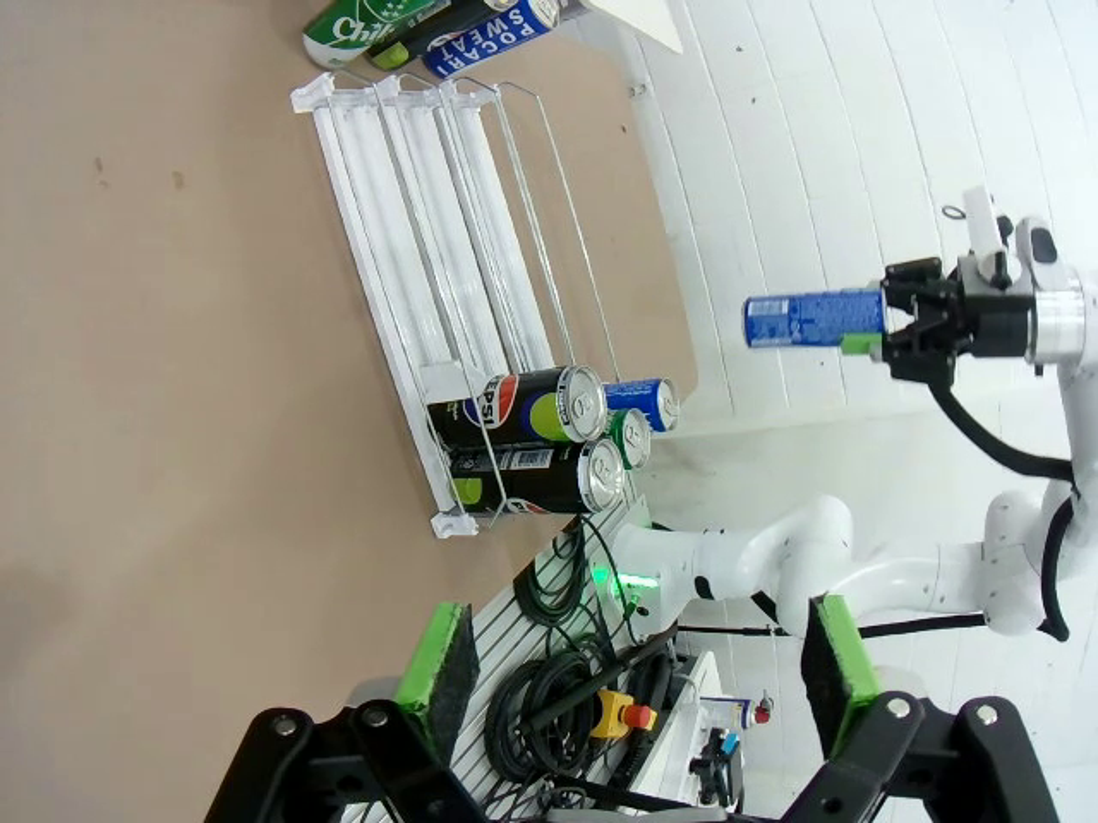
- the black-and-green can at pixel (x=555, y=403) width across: 2.0 in.
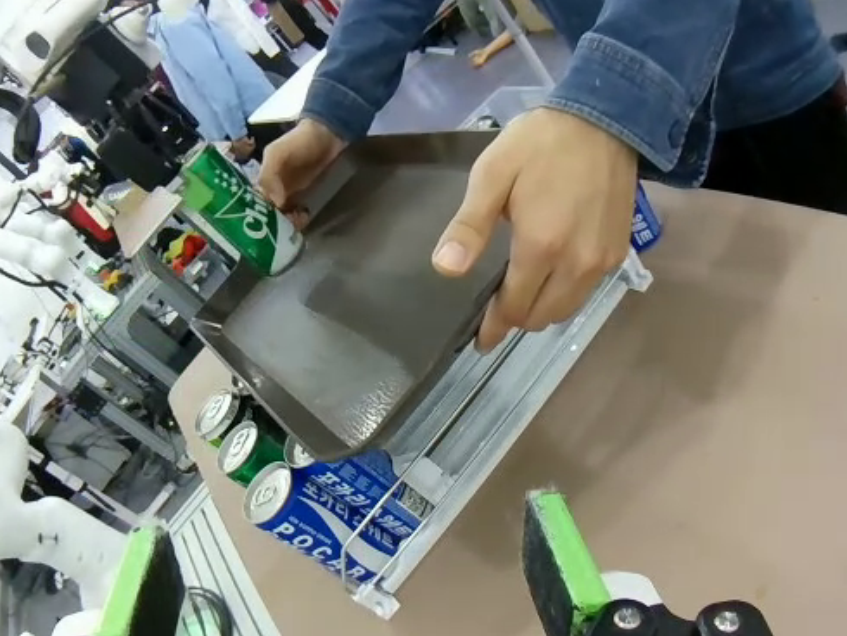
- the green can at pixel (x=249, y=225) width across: 1.9 in.
